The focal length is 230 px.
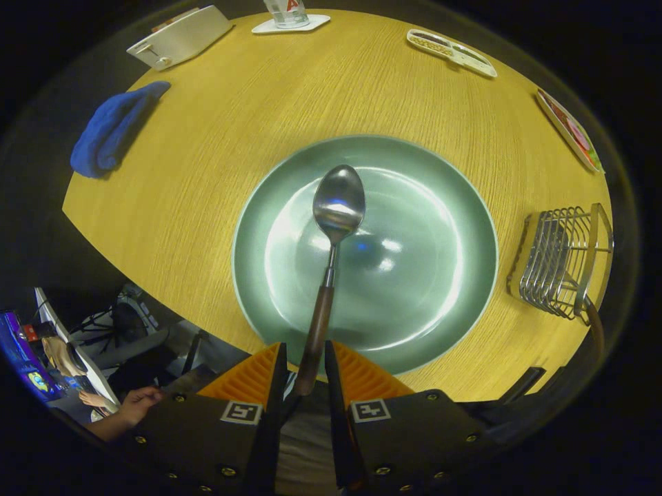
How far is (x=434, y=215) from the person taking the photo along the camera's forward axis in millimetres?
172

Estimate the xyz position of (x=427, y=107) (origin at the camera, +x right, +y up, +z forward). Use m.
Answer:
(0.110, 0.175, 0.182)

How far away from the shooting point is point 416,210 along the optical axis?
0.571 feet

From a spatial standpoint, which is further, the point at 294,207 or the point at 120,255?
the point at 120,255

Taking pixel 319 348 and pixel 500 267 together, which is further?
pixel 500 267

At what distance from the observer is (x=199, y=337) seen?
906mm

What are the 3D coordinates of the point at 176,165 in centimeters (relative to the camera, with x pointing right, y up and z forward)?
(-17.6, 11.4, 20.1)

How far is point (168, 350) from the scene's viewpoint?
84.0 cm

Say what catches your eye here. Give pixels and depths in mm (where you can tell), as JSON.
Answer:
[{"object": "plate", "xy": [454, 296], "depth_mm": 166}, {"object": "wire cutlery holder", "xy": [558, 262]}, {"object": "yellowish wood table", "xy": [220, 158], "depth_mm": 197}, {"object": "spoon", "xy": [338, 207], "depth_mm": 163}, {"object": "blue cloth", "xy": [113, 131]}, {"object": "white toaster", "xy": [180, 36]}]

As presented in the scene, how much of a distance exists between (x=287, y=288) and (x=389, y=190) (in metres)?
0.124

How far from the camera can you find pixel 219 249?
19.5 cm

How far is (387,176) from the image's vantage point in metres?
0.174

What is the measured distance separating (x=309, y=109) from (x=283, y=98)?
41 mm

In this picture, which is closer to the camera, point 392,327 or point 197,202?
point 392,327

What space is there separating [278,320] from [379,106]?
256 mm

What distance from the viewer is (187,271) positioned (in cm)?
19.8

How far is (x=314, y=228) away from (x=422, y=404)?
6.07 inches

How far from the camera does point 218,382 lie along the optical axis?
0.265 ft
